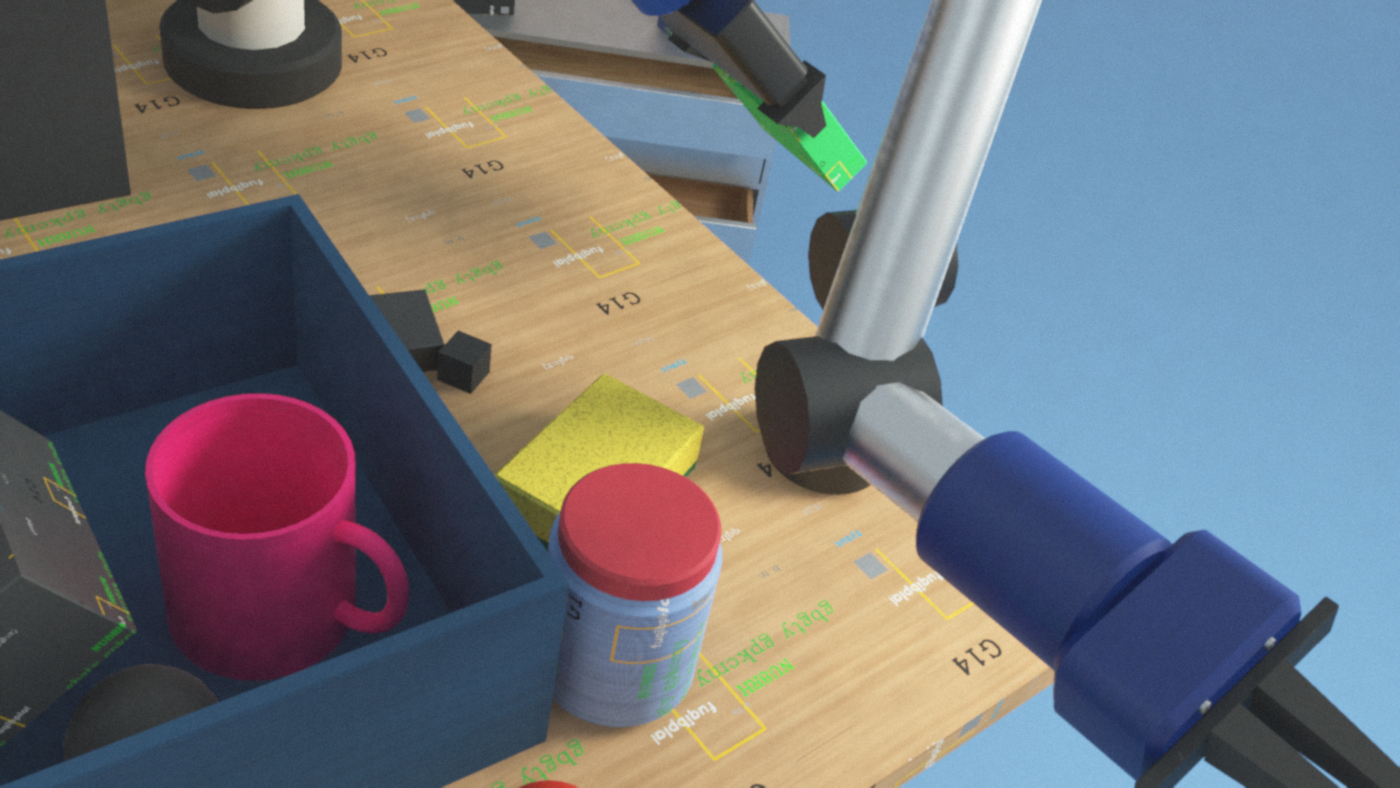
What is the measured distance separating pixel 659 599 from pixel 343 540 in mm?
147

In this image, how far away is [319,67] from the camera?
1060 mm

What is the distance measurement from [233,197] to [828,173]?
15.57 inches

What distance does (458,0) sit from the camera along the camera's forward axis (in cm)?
201.6

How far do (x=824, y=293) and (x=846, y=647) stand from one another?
0.620 ft

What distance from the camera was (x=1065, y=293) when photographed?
2.603 metres

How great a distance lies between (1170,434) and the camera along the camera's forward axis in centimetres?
236.7

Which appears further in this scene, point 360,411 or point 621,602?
point 360,411

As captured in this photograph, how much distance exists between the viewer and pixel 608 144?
109.1 cm

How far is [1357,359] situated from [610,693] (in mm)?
2255

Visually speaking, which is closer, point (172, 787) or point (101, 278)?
point (172, 787)

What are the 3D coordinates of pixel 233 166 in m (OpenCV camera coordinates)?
(-0.318, -0.155, 1.002)

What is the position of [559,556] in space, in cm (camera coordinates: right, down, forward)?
(-6.4, 7.4, 67.2)

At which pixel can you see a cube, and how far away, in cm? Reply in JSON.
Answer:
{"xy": [464, 362], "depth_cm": 86.2}

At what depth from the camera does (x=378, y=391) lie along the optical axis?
29.61 inches

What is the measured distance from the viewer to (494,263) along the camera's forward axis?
3.181 feet

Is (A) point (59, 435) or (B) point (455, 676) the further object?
(A) point (59, 435)

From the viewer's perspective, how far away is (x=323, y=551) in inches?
26.39
